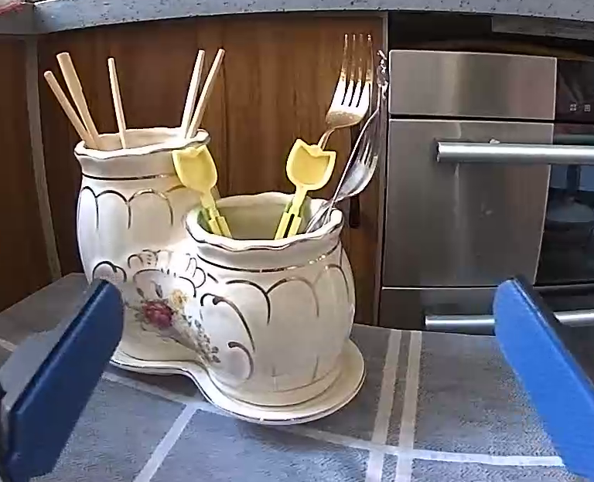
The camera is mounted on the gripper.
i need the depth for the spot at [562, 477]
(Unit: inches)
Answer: 7.8
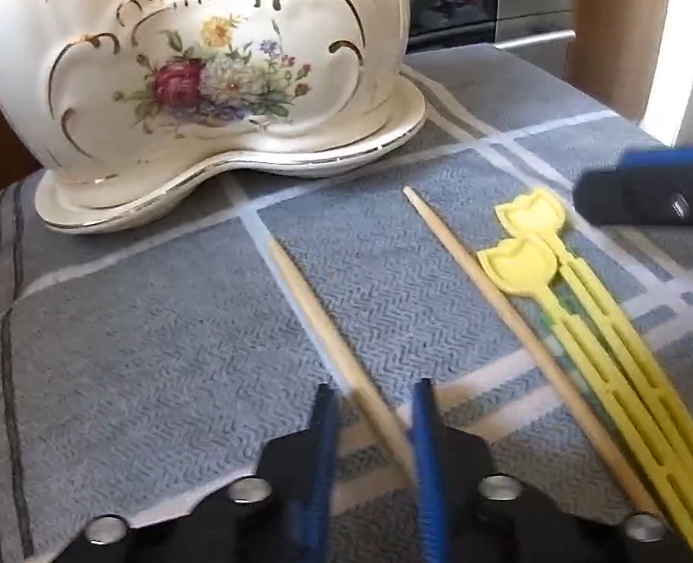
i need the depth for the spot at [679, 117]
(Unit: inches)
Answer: 37.6
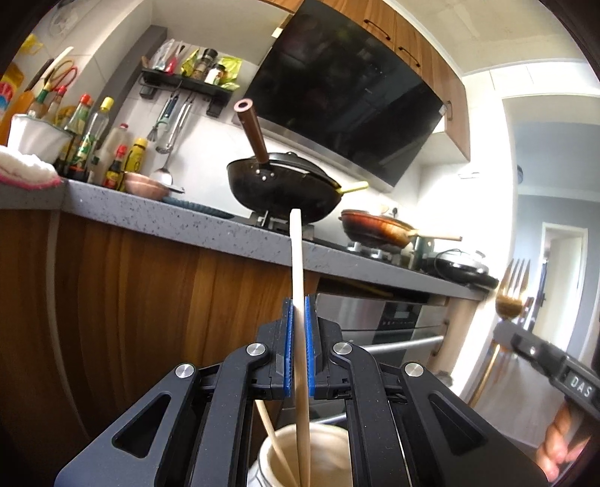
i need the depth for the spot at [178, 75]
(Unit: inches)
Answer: 22.3
